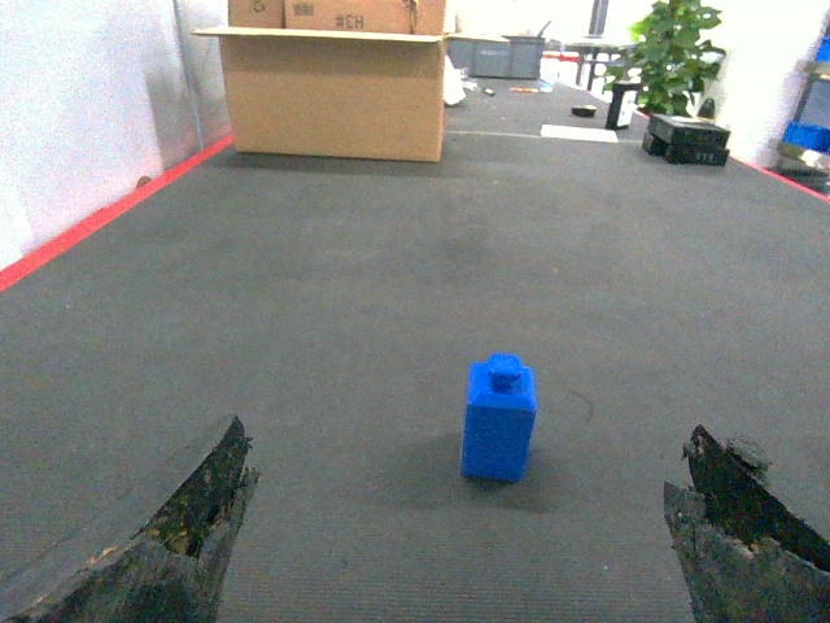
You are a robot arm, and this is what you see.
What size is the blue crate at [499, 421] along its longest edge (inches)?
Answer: 3.6
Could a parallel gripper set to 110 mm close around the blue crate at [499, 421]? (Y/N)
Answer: Y.
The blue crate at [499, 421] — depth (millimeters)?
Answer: 350
